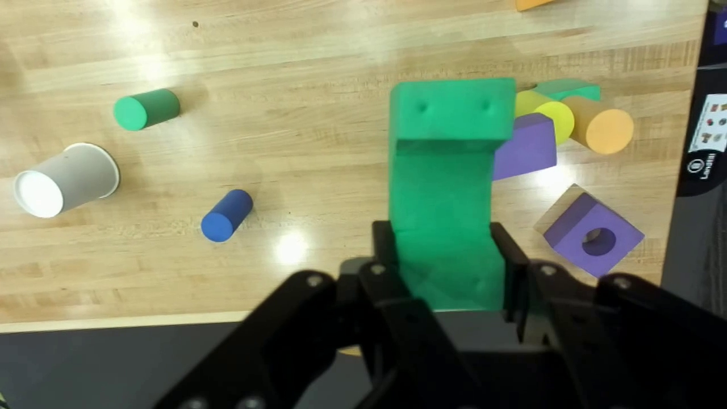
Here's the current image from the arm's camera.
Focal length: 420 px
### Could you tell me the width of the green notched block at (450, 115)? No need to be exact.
Around 4 centimeters.

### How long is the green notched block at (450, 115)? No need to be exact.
Around 8 centimeters.

